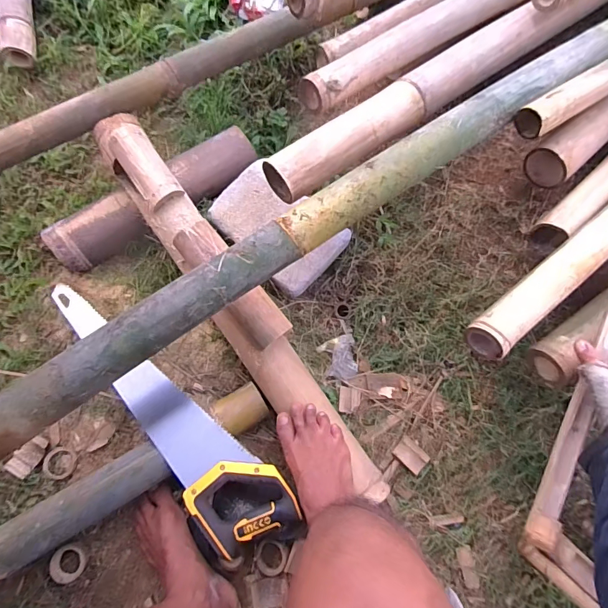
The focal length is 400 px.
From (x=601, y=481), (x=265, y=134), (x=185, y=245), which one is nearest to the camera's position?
(x=601, y=481)

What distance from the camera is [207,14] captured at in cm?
96.3

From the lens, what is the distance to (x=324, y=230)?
0.56 metres

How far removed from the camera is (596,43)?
66.8cm

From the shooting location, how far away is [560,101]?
61.1 cm

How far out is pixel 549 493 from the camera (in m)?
0.57

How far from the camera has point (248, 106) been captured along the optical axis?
951mm

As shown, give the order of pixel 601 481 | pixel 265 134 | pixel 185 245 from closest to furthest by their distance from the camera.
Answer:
pixel 601 481, pixel 185 245, pixel 265 134

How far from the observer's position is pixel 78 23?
103.0 centimetres

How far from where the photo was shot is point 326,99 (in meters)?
0.69

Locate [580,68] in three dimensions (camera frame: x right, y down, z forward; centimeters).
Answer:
(45.2, -38.4, 66.0)

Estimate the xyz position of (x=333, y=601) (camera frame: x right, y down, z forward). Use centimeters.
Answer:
(1.6, 16.4, 22.4)

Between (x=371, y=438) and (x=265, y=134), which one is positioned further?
(x=265, y=134)

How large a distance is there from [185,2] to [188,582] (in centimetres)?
116.5

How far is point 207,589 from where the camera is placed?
59.1 centimetres

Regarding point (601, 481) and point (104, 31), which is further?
point (104, 31)

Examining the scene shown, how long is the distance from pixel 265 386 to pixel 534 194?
659 mm

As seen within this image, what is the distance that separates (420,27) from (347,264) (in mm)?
444

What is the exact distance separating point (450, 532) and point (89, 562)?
0.62m

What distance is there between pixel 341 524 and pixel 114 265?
0.73 metres

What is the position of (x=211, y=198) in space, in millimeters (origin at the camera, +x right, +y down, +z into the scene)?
(-193, -221, 845)

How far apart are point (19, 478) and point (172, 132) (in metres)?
0.76

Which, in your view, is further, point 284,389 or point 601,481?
point 284,389
